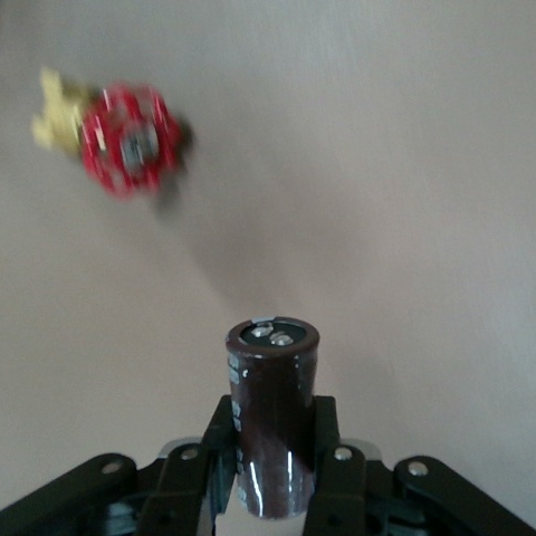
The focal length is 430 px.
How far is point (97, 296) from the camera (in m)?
0.259
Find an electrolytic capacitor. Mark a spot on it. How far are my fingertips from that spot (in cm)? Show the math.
Where the fingertips would meet: at (276, 436), depth ~ 16.4 cm
Electrolytic capacitor: at (271, 351), depth ~ 12.4 cm
Ahead = object depth - fingertip depth = 12.4 - 16.4 = -4.0 cm
Right of the fingertips ~ 0.1 cm
Down from the fingertips ~ -4.0 cm
Distance = sqrt(ahead**2 + right**2 + down**2) = sqrt((-4.0)**2 + 0.1**2 + (-4.0)**2) = 5.7 cm
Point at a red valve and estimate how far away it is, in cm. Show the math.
Pixel: (130, 136)
Opposite edges: (131, 87), (131, 194)
Size in pixels = 194 - 87 = 107 px
Real size ~ 4.7 cm
Depth = focal length * real size / size in pixels = 430 * 4.7 / 107 = 18.9 cm
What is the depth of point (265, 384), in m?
0.125
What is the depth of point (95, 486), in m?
0.102
